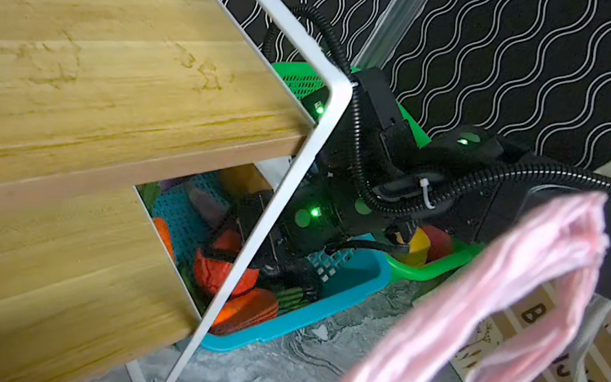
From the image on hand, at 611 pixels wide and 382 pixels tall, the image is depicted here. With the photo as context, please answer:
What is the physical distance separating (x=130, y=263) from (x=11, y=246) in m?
0.08

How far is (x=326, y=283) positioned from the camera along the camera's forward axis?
0.57 meters

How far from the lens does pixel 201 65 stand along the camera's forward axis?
0.634ft

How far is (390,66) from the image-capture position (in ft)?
2.85

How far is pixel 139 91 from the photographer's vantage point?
16.5 centimetres

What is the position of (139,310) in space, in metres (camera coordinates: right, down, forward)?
(-0.113, 0.074, 0.292)

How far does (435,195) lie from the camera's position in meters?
0.34

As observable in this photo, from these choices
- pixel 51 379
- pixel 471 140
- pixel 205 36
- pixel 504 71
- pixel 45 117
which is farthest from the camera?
pixel 504 71

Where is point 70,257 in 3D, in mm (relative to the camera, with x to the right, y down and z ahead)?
(-161, 42, 290)

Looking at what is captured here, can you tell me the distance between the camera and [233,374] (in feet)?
1.56

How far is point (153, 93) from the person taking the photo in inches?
6.61

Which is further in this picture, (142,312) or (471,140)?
(471,140)

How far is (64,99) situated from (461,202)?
0.28 metres

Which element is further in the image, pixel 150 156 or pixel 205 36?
pixel 205 36

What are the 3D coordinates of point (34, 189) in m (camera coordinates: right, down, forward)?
(-0.079, -0.001, 0.123)

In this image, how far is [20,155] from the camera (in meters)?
0.12

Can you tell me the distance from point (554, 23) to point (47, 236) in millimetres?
675

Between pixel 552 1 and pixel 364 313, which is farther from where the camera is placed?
pixel 552 1

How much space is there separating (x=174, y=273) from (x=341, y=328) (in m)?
0.32

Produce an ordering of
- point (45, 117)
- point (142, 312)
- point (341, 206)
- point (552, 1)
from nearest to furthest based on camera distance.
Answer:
point (45, 117), point (142, 312), point (341, 206), point (552, 1)

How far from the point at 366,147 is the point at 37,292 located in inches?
10.58

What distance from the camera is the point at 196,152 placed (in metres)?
0.16

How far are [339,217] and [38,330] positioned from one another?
0.831ft
